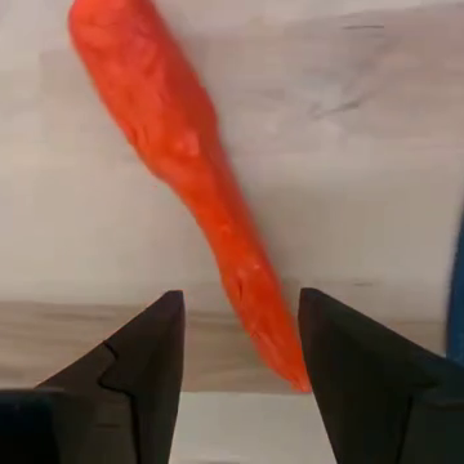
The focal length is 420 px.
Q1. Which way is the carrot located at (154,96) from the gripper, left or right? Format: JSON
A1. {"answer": "left"}

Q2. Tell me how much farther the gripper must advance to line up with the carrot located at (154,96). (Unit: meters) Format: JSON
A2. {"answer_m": 0.050}

